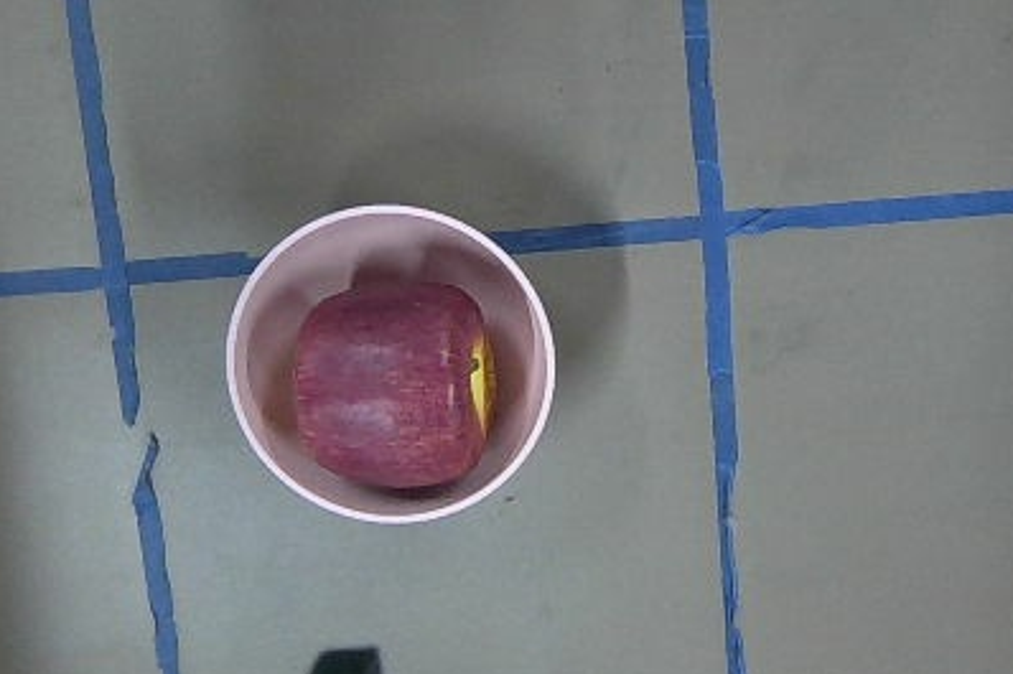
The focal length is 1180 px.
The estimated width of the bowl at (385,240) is five inches.
